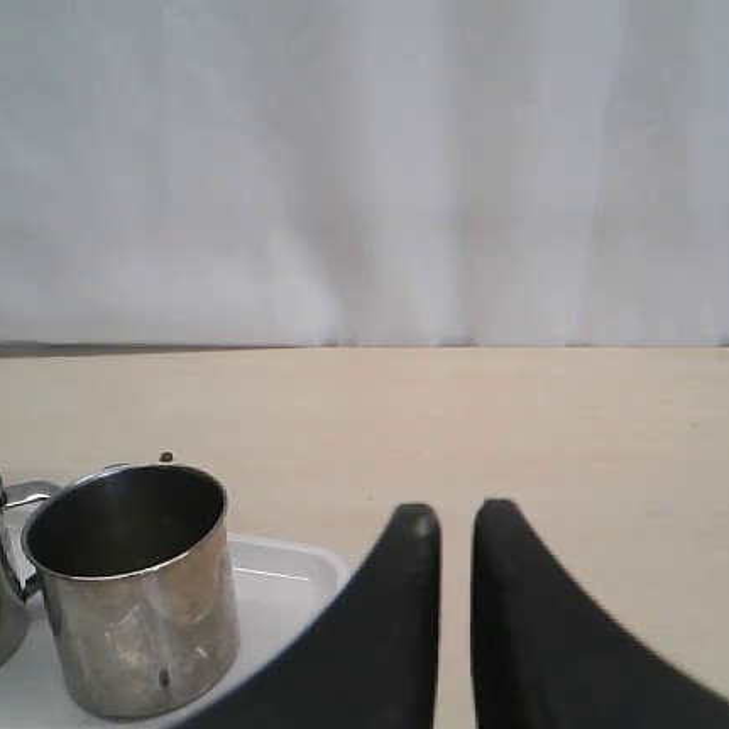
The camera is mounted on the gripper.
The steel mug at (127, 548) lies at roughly 40.9 centimeters from the camera.
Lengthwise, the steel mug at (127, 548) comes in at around 11.3 centimeters.
